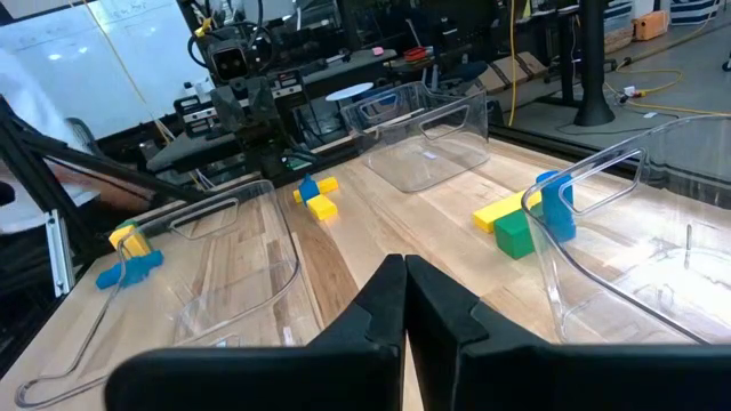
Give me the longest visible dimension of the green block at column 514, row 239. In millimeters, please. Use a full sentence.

Based on the photo, the length of the green block at column 514, row 239 is estimated at 44 mm.

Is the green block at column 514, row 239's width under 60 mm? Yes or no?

Yes

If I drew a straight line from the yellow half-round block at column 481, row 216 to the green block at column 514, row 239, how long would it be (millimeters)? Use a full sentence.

distance from the yellow half-round block at column 481, row 216 to the green block at column 514, row 239 is roughly 70 mm

